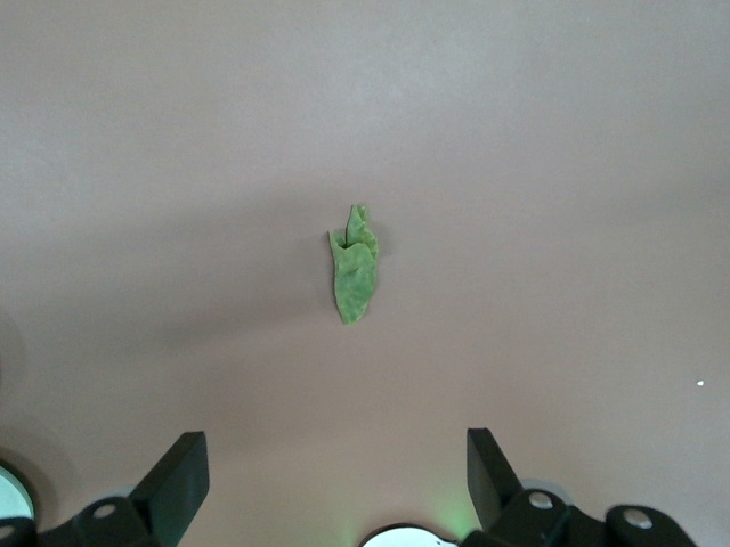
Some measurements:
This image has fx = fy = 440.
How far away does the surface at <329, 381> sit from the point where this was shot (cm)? 57.3 cm
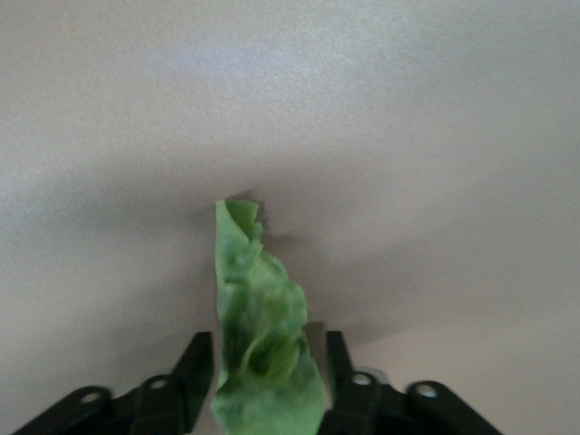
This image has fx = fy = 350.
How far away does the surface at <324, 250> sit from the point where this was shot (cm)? 15.4 cm
